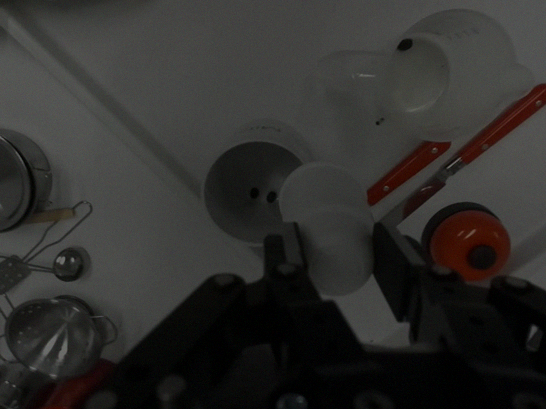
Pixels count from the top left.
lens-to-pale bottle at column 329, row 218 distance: 17.3 cm
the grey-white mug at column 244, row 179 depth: 37.7 cm
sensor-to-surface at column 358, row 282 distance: 17.2 cm
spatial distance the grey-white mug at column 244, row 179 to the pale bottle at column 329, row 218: 21.2 cm
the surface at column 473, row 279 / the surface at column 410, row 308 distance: 27.3 cm
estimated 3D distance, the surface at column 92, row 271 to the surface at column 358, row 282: 34.5 cm
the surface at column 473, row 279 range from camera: 37.4 cm
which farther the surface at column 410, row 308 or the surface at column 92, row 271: The surface at column 92, row 271
